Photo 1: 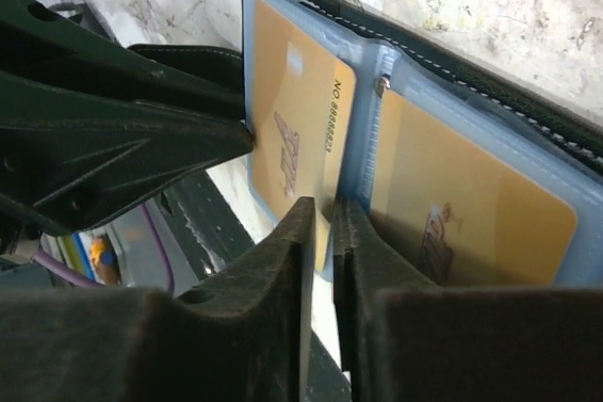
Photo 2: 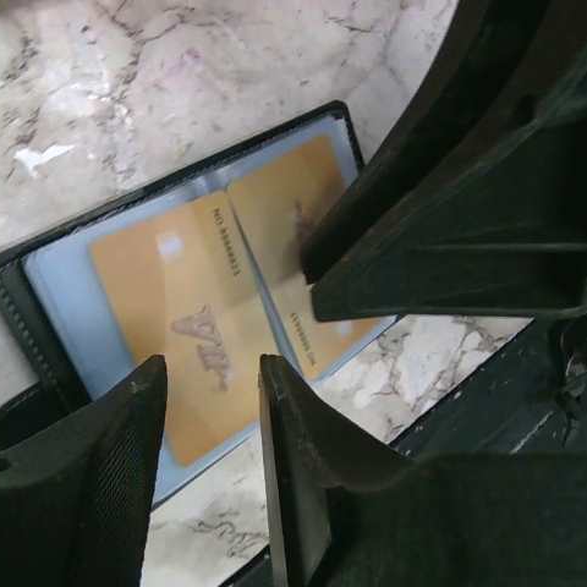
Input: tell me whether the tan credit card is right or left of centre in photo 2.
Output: left
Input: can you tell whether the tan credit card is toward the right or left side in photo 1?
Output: right
